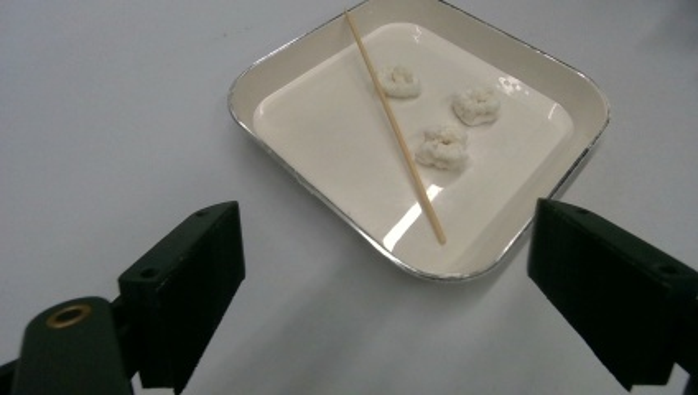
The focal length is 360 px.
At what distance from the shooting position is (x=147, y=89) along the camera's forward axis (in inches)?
7.90

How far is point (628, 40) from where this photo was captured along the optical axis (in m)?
0.236

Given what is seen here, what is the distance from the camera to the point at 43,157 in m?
0.175

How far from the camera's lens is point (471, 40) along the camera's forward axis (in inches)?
8.52

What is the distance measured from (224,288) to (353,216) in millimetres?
81

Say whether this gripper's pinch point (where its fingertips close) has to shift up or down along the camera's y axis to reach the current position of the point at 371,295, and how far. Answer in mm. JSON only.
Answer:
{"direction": "down", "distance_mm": 32}

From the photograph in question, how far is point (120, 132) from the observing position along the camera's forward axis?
184 millimetres

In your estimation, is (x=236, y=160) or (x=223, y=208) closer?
(x=223, y=208)

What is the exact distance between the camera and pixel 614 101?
205 mm

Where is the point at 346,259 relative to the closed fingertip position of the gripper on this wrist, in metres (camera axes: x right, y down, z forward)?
(-0.011, 0.018, 0.038)

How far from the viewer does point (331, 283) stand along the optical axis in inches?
5.72

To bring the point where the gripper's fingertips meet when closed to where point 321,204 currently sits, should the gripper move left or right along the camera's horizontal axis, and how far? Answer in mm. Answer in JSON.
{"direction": "left", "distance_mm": 22}

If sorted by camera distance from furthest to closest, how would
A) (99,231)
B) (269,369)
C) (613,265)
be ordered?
1. (99,231)
2. (269,369)
3. (613,265)

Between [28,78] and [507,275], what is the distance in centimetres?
27.5

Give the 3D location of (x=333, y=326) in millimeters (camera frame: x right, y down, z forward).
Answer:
(-6, 49, 136)

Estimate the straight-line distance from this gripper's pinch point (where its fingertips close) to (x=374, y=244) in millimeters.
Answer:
24

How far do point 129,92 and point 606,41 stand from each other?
0.983ft

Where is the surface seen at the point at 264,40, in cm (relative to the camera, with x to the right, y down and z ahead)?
(-5.4, -10.0, 22.6)

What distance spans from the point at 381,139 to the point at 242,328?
109mm

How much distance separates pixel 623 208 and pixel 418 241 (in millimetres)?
101

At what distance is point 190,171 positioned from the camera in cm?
17.2

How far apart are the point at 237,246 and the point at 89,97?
0.168 meters

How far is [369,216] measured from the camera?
16.0cm

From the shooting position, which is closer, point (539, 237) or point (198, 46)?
point (539, 237)

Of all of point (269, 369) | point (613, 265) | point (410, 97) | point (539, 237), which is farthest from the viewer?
point (410, 97)

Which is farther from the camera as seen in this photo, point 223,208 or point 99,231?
point 99,231

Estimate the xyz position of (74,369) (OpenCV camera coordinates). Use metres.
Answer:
(-0.037, 0.023, 0.048)
